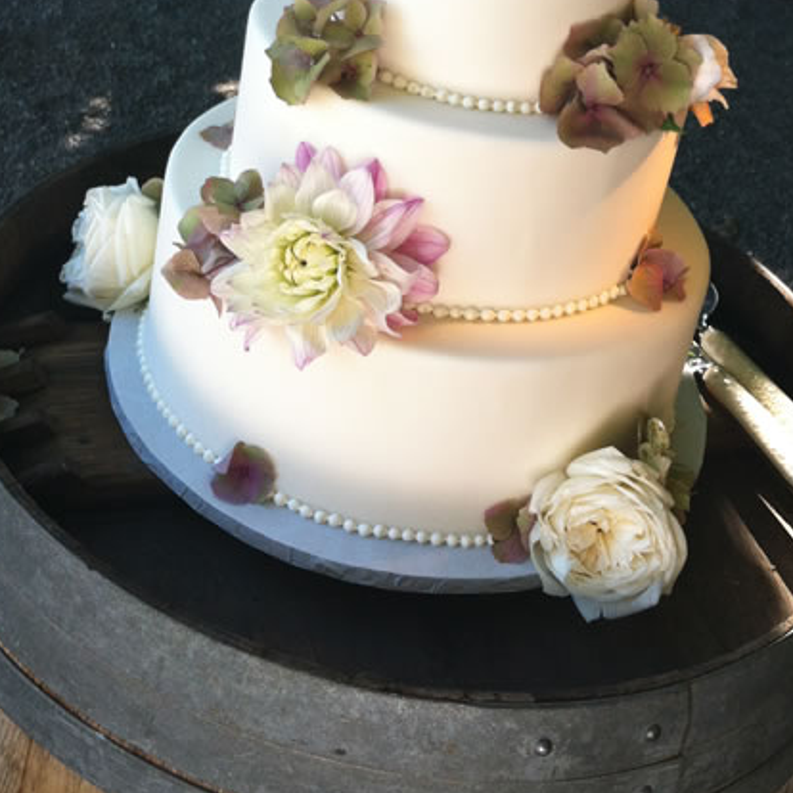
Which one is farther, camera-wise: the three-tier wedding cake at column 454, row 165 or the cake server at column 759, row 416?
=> the cake server
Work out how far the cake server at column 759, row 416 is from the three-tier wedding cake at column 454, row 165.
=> About 296 mm apart.
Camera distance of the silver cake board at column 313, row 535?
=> Approximately 1073 mm.
